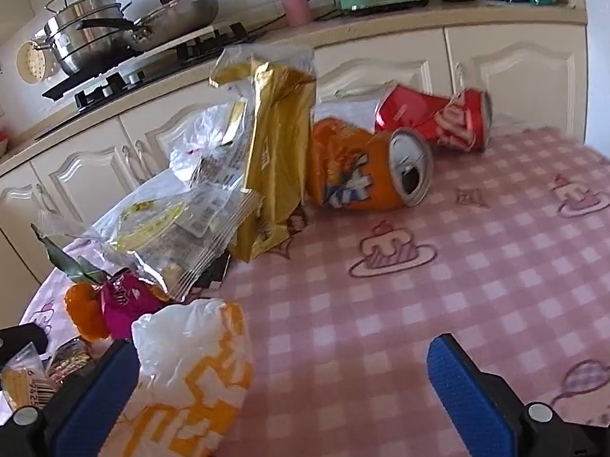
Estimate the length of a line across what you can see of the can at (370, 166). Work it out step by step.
Physical size ~ 5.3 cm
Edges: (366, 210), (373, 134)
Size in pixels = sqrt((373 - 366)**2 + (210 - 134)**2) = 76 px
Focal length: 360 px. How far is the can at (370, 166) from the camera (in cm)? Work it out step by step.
Distance = focal length * physical size / size in pixels = 360 * 5.3 / 76 = 25.1 cm
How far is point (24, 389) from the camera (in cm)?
11.5
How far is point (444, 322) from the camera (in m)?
0.166
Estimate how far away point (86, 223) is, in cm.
106.6
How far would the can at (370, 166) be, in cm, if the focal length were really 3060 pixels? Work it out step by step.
Distance = focal length * physical size / size in pixels = 3060 * 5.3 / 76 = 213.4 cm
